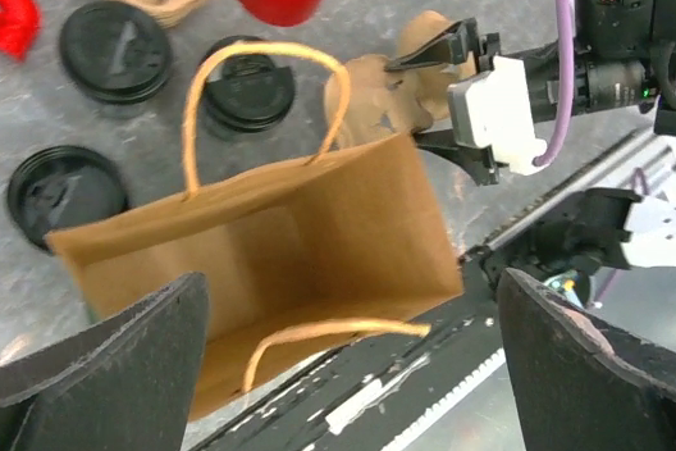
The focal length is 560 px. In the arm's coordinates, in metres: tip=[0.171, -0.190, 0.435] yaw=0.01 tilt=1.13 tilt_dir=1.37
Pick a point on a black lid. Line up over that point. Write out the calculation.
Black lid: pixel (64, 190)
Going straight down, the gripper lands at: (184, 314)
Offset right in the picture ≈ -0.110 m
Offset up in the picture ≈ 0.105 m
Picture right, in the arm's axes = (cos(yaw), sin(yaw)) = (cos(0.01), sin(0.01)) = (1.000, 0.010)
Picture up, in the arm's axes = (-sin(yaw), cos(yaw)) = (-0.010, 1.000)
Move = offset right × picture right + offset up × picture up = -0.110 × (1.000, 0.010) + 0.105 × (-0.010, 1.000) = (-0.111, 0.104) m
Target = tip + move = (0.171, -0.190) + (-0.111, 0.104) = (0.060, -0.086) m
Length of the move = √((-0.111)² + 0.104²) = 0.152 m
Lined up before moving (within 0.02 m)? 0.152 ≥ 0.02, so no
